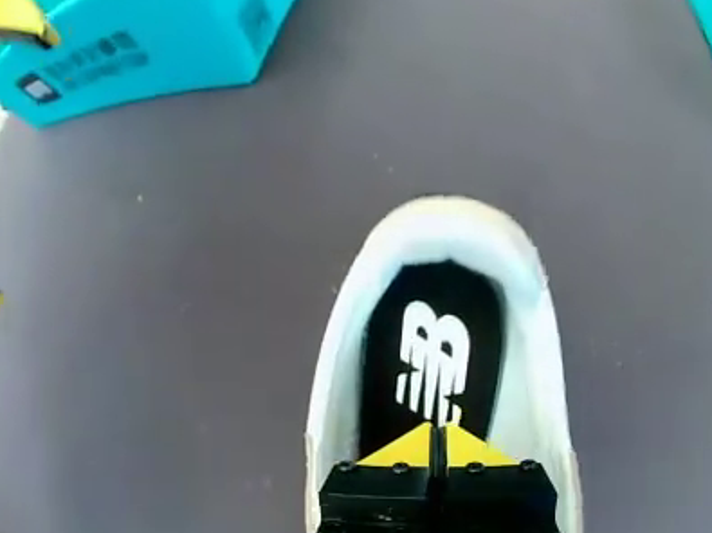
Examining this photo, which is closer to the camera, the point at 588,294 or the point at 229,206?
the point at 588,294

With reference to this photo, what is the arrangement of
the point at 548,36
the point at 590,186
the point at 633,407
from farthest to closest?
the point at 548,36, the point at 590,186, the point at 633,407

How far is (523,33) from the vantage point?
0.237 m

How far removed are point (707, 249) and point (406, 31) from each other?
0.277 m

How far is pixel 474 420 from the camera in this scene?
0.488 feet

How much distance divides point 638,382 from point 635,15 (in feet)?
1.087

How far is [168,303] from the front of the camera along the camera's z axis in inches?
9.51

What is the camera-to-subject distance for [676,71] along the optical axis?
206 mm

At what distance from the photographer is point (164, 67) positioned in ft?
0.814

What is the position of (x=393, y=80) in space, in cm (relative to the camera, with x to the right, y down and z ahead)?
(2.1, -13.2, 24.5)

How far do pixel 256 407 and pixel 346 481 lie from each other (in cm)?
15.4

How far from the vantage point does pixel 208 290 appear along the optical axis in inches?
9.31

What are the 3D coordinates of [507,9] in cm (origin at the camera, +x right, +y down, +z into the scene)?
(11.1, -21.8, 24.5)

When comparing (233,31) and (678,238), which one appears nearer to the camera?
(678,238)

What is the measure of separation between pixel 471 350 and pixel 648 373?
129 millimetres

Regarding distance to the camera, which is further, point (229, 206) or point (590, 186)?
point (229, 206)

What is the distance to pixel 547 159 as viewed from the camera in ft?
0.694

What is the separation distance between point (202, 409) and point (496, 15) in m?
0.362

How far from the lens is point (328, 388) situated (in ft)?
0.421

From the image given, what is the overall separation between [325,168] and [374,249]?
0.449 feet

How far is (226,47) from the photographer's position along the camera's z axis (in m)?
0.232

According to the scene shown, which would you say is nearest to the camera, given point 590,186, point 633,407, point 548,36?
point 633,407

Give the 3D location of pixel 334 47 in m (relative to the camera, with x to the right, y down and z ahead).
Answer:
(-0.025, -0.170, 0.262)
